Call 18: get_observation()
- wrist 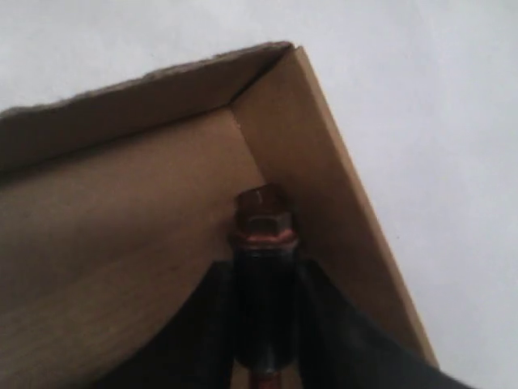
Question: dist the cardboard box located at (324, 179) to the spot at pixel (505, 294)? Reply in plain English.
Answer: The cardboard box located at (324, 179) and the spot at pixel (505, 294) sit about 164 mm from each other.

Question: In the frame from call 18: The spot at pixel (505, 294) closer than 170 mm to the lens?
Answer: No.

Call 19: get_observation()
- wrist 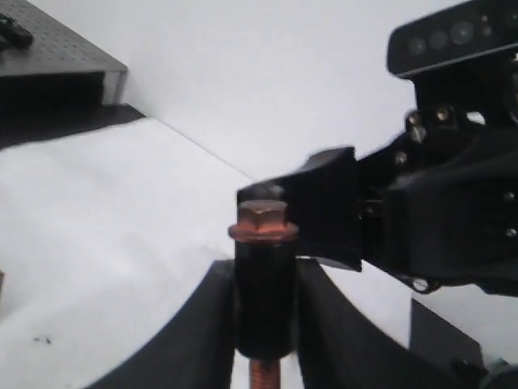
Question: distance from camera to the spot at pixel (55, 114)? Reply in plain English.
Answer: The camera sees the spot at pixel (55, 114) at a depth of 737 mm.

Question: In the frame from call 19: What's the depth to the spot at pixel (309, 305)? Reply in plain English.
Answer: The spot at pixel (309, 305) is at a depth of 90 mm.

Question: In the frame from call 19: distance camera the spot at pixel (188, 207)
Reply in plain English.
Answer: The scene depth at the spot at pixel (188, 207) is 629 mm.

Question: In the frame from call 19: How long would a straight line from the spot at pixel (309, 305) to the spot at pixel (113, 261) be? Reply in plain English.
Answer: Going straight from the spot at pixel (309, 305) to the spot at pixel (113, 261) covers 452 mm.

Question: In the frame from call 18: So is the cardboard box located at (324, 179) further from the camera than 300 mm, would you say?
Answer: No.

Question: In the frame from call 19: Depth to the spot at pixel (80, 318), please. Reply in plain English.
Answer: The camera is separated from the spot at pixel (80, 318) by 416 mm.

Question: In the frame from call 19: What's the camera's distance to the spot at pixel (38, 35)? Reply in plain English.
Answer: Relative to the camera, the spot at pixel (38, 35) sits at a depth of 817 mm.

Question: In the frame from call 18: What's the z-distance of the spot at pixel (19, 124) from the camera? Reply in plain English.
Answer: The scene depth at the spot at pixel (19, 124) is 94 mm.

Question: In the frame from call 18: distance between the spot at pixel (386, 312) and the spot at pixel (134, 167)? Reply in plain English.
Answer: The spot at pixel (386, 312) and the spot at pixel (134, 167) are 102 mm apart.

